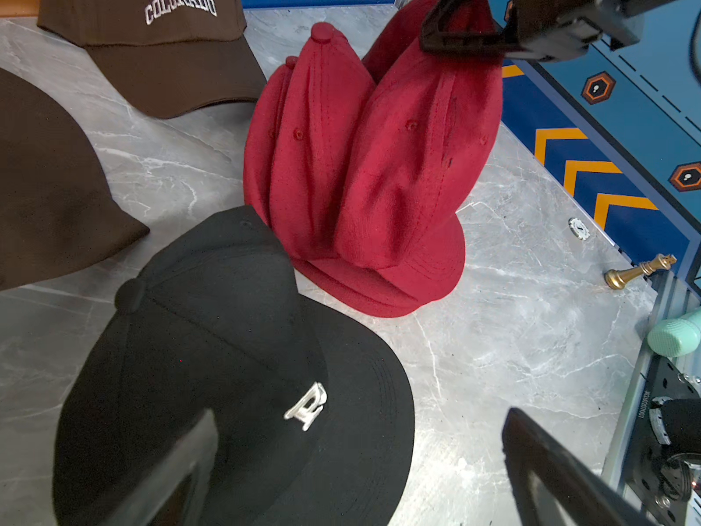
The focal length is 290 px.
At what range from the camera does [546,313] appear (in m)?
0.371

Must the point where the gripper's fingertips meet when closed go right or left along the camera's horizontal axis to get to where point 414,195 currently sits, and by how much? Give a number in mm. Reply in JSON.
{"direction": "right", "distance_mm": 37}

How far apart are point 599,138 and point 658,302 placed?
28.3 cm

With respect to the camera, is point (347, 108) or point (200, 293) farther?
point (347, 108)

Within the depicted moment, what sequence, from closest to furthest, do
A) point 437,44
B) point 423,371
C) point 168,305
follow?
point 168,305 → point 437,44 → point 423,371

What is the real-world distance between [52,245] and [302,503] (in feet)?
0.734

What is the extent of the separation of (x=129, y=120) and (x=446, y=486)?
43.3 centimetres

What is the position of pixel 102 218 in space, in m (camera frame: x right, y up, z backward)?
(-0.186, 0.032, -0.230)

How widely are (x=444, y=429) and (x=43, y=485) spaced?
280 millimetres

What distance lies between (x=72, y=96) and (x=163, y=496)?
368 mm

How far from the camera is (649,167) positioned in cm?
48.0

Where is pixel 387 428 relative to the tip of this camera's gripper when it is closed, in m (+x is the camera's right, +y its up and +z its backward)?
(0.026, -0.075, -0.139)

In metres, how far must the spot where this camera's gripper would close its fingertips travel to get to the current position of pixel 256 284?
0.099

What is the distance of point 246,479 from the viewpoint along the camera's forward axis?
0.164 metres

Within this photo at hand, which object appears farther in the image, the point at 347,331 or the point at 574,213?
the point at 574,213

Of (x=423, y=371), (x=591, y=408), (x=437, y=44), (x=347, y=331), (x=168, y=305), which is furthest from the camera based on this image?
(x=591, y=408)

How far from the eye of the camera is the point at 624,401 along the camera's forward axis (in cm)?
35.2

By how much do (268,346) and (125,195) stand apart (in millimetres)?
212

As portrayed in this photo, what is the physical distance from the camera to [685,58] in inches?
15.85

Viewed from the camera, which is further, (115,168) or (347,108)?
(115,168)

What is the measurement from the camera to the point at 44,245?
0.184 meters

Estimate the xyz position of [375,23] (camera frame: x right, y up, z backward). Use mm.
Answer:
(48, 418, -541)

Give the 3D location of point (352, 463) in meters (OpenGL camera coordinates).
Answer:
(0.002, -0.140, -0.222)

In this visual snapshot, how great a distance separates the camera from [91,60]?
31.3 cm

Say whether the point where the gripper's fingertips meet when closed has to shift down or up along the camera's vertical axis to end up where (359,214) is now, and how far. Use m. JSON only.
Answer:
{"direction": "up", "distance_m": 0.080}

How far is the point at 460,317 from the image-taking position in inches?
12.82

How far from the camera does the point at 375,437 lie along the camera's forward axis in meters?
0.231
